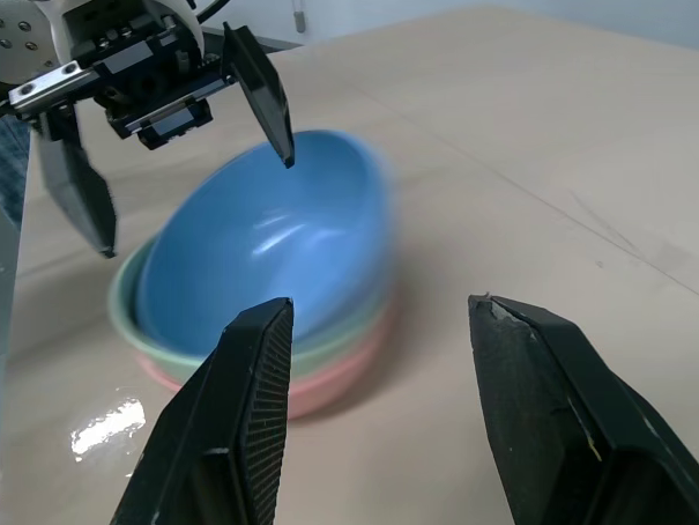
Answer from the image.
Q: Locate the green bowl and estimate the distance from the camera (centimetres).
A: (128, 320), 19.8 centimetres
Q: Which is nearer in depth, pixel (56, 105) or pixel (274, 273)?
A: Going with pixel (56, 105).
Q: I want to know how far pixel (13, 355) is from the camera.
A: Roughly 28.9 centimetres.
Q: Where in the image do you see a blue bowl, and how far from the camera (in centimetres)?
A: (266, 254), 27.1 centimetres
